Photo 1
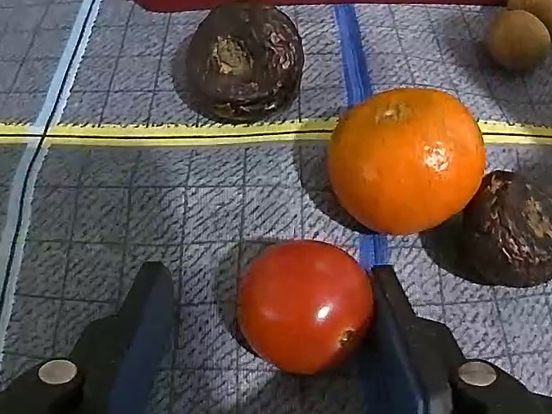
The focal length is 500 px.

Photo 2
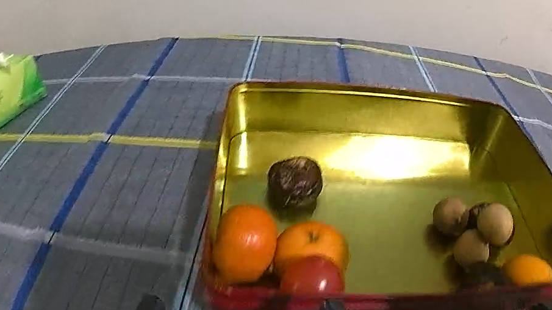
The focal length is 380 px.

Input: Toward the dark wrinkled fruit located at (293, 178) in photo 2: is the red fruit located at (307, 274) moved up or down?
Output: up
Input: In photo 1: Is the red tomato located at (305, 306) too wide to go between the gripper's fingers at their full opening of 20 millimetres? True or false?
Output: True
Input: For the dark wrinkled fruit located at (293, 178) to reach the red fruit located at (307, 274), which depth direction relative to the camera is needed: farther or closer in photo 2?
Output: closer
